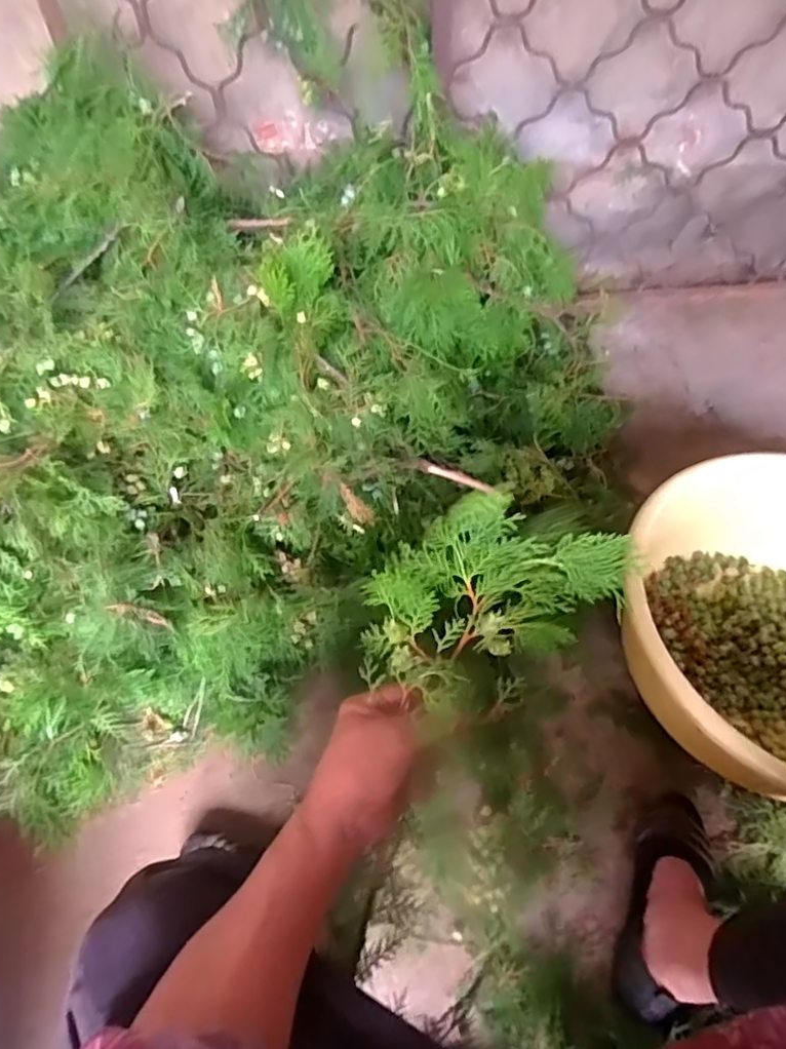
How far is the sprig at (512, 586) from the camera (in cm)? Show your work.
Opposite edges: (370, 686), (557, 514)
Actual size ≈ 16.4 cm
Apparent size = √((557 − 370)² + (686 − 514)²) = 254 px
Focal length ≈ 610 px
Distance = focal length × actual size / apparent size = 610 × 16.4 / 254 = 39.4 cm
